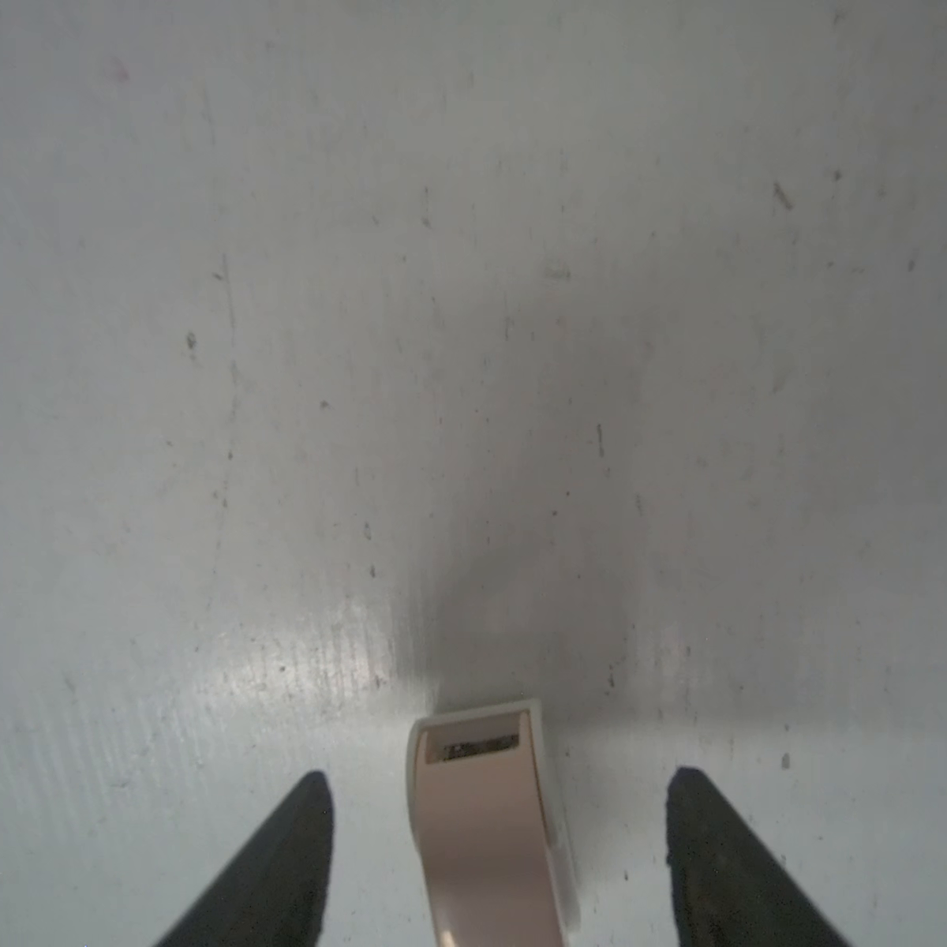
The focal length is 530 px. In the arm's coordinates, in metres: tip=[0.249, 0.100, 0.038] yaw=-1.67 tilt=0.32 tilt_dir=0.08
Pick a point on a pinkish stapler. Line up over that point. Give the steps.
Pinkish stapler: at (481, 821)
Spot straight below the gripper: (496, 784)
Offset right in the image ≈ -0.002 m
Offset up in the image ≈ -0.005 m
Image right, in the arm's axes = (cos(yaw), sin(yaw)) = (cos(-1.67), sin(-1.67)) = (-0.099, -0.995)
Image up, in the arm's axes = (-sin(yaw), cos(yaw)) = (0.995, -0.099)
Move = offset right * image right + offset up * image up = -0.002 * (-0.099, -0.995) + (-0.005) * (0.995, -0.099) = (-0.005, 0.002) m
Goal = tip + move = (0.249, 0.100) + (-0.005, 0.002) = (0.244, 0.102) m
Length of the move = sqrt((-0.005)^2 + 0.002^2) = 0.005 m
Lined up to begin with (within 0.02 m)? 0.005 < 0.02, so yes
